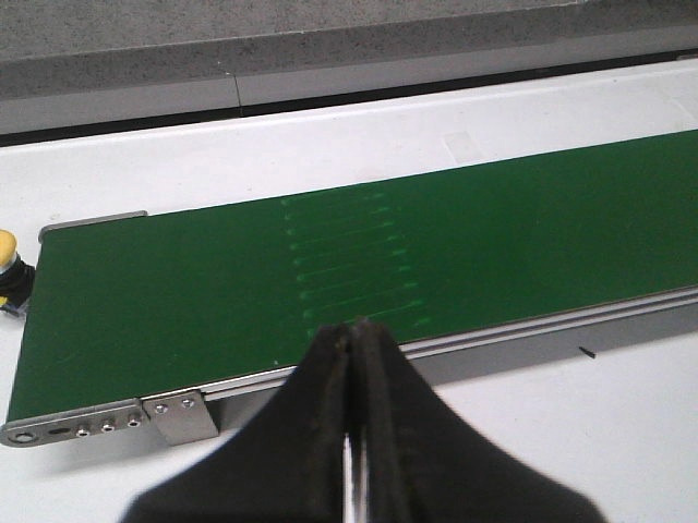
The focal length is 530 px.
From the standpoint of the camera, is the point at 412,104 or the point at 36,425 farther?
the point at 412,104

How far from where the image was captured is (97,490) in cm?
34.8

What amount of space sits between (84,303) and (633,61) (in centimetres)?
66.3

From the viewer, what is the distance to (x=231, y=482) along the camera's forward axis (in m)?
0.062

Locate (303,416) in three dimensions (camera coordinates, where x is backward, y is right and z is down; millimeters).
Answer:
(-78, -7, 26)

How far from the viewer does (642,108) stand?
0.606 metres

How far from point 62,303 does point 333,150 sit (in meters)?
0.300

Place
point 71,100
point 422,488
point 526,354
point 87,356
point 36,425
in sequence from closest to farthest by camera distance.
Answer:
1. point 422,488
2. point 36,425
3. point 87,356
4. point 526,354
5. point 71,100

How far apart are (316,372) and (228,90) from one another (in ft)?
1.756

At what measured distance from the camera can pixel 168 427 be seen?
0.344 m

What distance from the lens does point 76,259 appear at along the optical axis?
38.5 centimetres

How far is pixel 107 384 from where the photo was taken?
0.324m

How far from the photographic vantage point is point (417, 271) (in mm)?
376

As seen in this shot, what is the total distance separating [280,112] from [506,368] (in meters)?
0.372

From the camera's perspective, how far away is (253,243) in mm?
395

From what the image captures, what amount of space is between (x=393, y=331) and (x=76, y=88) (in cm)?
41.3

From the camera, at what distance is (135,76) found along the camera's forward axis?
0.539 metres

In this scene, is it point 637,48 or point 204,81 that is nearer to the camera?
point 204,81

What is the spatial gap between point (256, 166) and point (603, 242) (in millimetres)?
330

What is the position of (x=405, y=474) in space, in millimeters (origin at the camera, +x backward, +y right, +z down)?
(-64, 7, 28)

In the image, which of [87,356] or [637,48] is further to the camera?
[637,48]

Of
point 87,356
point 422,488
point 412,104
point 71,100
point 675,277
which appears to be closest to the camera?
point 422,488

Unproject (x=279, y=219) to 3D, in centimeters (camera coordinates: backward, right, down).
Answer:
(-40.9, -5.4, -1.4)
